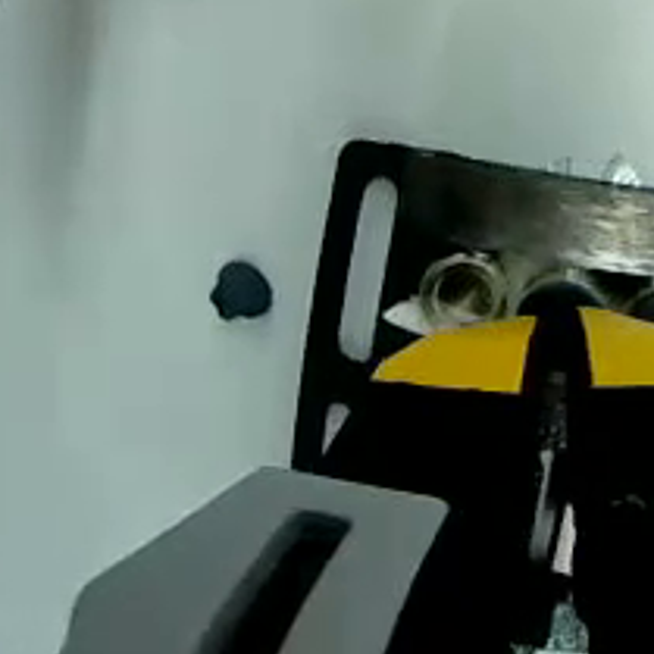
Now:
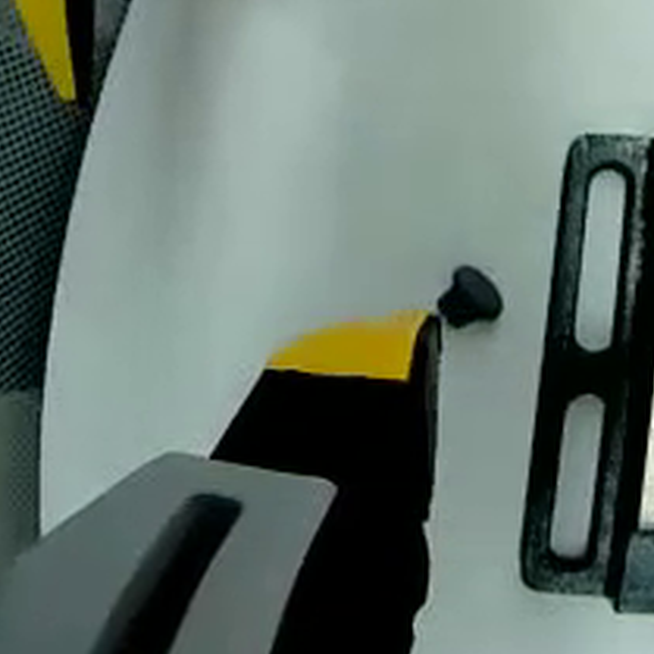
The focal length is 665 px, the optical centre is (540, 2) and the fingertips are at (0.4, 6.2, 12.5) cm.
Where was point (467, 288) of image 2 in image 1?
[236, 284]
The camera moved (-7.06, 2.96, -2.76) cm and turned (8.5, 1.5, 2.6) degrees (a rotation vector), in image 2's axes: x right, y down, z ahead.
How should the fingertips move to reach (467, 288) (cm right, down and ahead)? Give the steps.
In image 1: (236, 284)
Lens distortion: too large to triangulate
Estimated depth: about 18.0 cm
Right of the camera: about -2.1 cm
Down from the camera: about 8.3 cm
From the fingertips = (right, down, depth) - fingertips = (-2.1, 8.3, 18.0) - (0.4, 6.2, 12.5) = (-2.5, 2.1, 5.5) cm
Between the fingers? no
